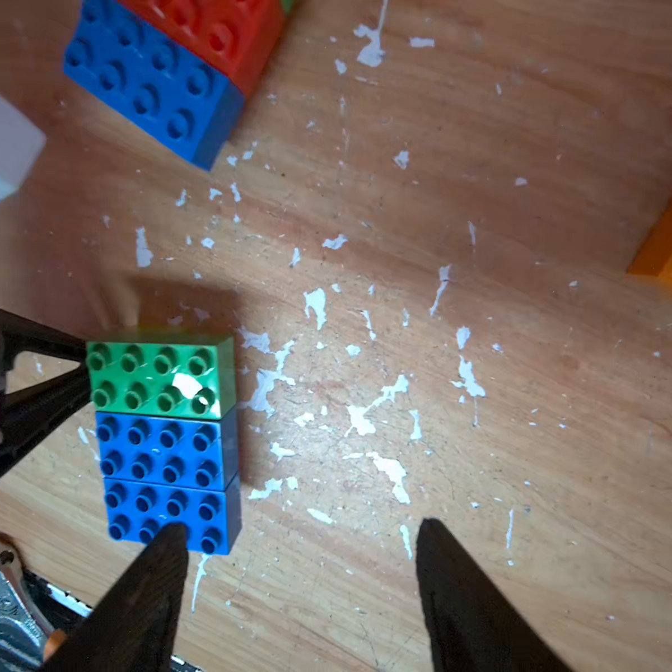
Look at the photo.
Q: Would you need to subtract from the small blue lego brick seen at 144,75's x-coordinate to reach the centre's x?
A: no
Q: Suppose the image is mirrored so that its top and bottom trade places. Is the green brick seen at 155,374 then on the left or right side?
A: left
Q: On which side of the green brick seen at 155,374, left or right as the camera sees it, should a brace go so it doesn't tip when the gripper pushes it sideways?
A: left
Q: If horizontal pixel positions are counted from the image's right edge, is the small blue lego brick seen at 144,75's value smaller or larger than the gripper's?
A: larger
